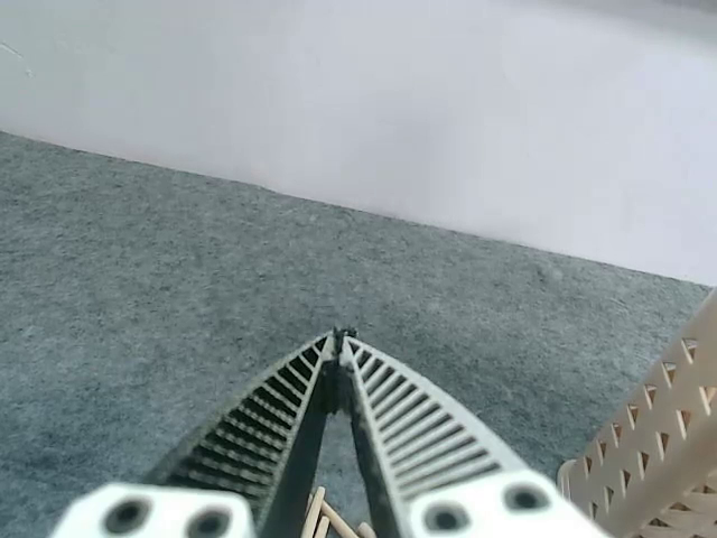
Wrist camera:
camera-to-spot at x=39, y=45 distance: 0.438 m.
farther one between the spot at x=101, y=447 and the spot at x=642, y=308: The spot at x=642, y=308.
Euclidean distance the spot at x=642, y=308 to the spot at x=457, y=172: 0.208 m.
camera-to-spot at x=457, y=172 distance: 0.462 m.
the spot at x=375, y=336 depth (from camera): 0.362 m.
the spot at x=641, y=489 camera depth: 0.221 m.
d(the spot at x=634, y=437, the spot at x=375, y=336): 0.174 m.
